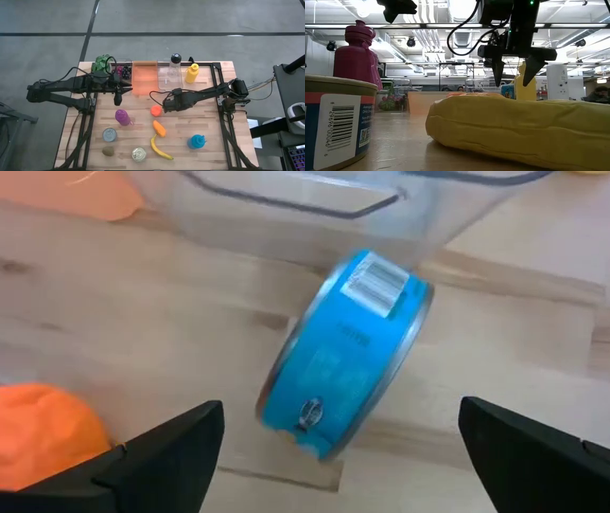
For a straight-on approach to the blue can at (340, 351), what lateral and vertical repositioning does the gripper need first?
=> Approximately 0.1 in to the left and 0.8 in up.
